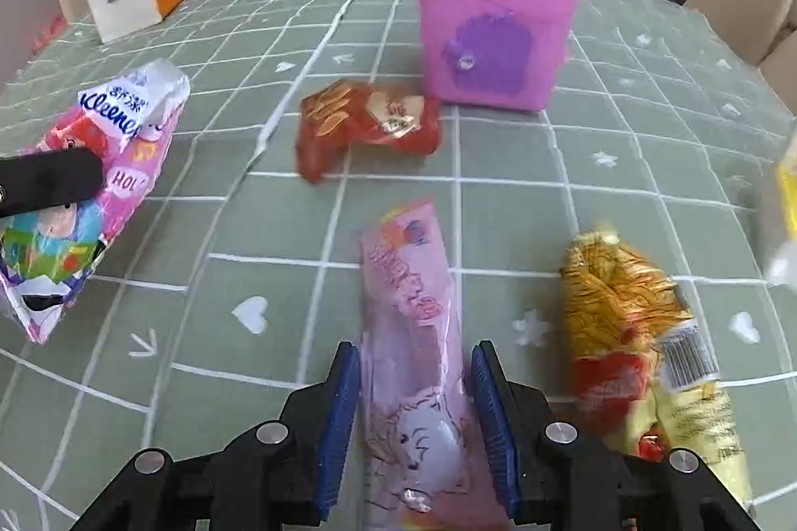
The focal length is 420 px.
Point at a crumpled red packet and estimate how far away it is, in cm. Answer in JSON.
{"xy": [365, 122], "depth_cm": 16.9}
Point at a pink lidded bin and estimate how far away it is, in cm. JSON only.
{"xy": [494, 22], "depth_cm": 16.6}
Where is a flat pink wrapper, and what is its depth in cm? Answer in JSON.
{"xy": [420, 372], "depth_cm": 11.3}
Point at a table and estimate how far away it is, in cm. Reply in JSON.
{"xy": [615, 150], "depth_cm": 19.6}
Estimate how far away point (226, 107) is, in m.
0.22
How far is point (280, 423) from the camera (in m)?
0.08
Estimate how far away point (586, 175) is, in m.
0.18
